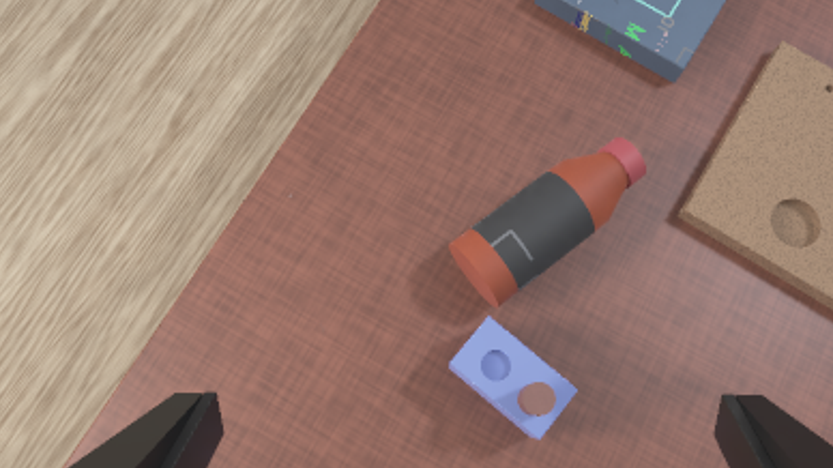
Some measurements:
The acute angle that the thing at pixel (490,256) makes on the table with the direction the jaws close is 38°.
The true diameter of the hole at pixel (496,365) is 0.017 m.
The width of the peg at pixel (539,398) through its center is 0.017 m.
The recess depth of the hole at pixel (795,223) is 0.008 m.
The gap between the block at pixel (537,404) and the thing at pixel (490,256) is 0.010 m.
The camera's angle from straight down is 15°.
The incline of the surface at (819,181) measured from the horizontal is 0°.
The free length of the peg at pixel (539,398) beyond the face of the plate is 0.024 m.
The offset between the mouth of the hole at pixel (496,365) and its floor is 0.005 m.
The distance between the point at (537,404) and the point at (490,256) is 0.086 m.
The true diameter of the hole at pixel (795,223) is 0.032 m.
